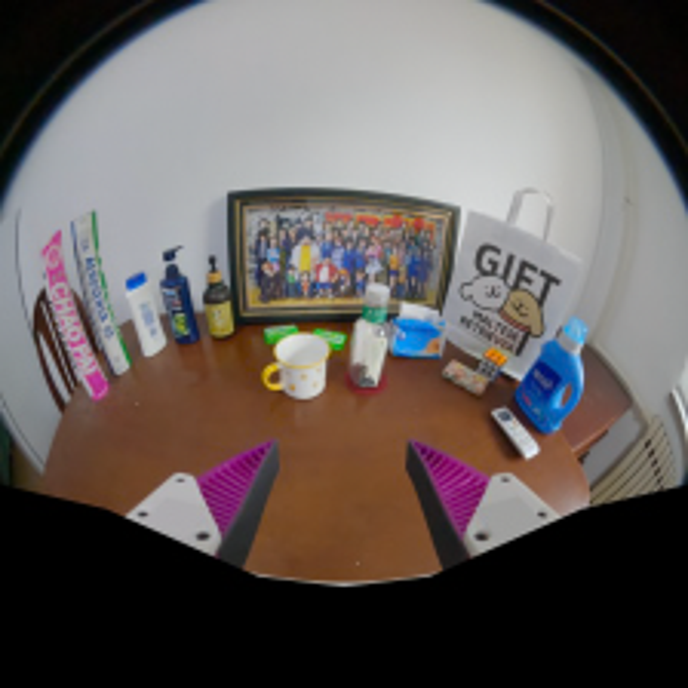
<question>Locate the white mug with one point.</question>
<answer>299,367</answer>
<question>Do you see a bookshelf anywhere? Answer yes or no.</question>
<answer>No</answer>
